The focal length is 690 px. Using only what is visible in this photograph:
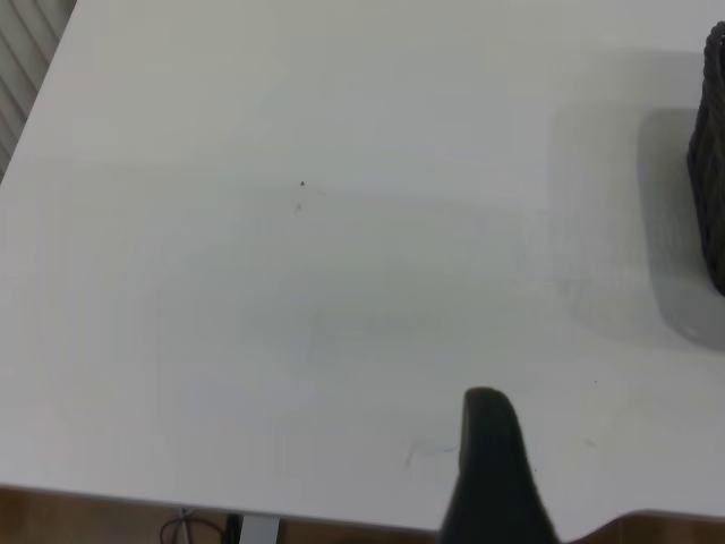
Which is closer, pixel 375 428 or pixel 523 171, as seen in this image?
pixel 375 428

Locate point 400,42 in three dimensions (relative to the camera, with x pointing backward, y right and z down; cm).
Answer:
(-56.7, 2.5, -19.4)

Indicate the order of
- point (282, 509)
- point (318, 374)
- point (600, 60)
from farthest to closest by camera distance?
point (600, 60) → point (318, 374) → point (282, 509)

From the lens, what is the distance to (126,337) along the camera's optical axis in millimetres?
447

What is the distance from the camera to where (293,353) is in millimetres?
444

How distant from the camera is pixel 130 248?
1.561 ft

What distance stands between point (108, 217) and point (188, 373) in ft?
0.44

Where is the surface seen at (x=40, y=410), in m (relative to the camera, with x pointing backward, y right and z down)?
(-0.425, -0.200, 0.079)

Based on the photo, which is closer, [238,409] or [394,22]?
[238,409]

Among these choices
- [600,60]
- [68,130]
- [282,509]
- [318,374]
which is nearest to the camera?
[282,509]

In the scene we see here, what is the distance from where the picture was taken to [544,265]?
1.570 feet

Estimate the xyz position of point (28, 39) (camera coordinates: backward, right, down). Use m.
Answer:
(-0.595, -0.289, -0.205)

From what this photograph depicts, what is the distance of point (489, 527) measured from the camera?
0.281 feet

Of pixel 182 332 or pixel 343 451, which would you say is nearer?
pixel 343 451

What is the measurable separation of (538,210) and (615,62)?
161 mm

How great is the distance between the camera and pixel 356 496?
0.41 m

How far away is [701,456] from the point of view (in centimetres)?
42.2

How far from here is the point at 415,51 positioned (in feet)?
1.85

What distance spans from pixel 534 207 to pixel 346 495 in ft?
0.79

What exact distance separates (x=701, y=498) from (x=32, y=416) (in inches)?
15.79

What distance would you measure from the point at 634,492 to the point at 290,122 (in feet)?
1.14

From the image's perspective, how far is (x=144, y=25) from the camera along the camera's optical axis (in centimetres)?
56.7

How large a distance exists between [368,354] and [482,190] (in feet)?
0.50
